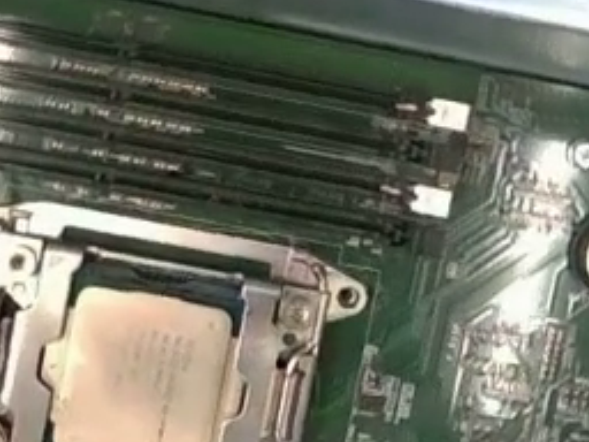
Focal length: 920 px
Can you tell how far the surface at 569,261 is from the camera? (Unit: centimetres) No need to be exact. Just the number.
24
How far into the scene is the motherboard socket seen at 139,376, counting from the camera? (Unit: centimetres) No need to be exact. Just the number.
23
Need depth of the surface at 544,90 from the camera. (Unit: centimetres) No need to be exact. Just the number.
23
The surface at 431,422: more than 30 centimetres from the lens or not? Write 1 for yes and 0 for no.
0
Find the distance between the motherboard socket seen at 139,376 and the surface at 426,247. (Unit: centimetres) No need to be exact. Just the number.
8
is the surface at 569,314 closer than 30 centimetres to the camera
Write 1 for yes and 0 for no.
1
